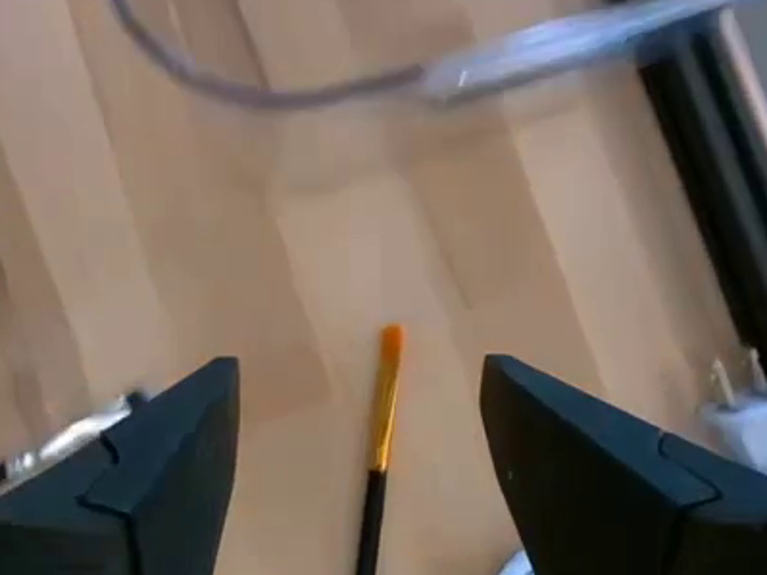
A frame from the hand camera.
The horizontal and vertical correction to target the paintbrush at 377,460 is one centimetre right and seven centimetres down.
The gripper's remaining advance to be level with the paintbrush at 377,460 is seven centimetres.
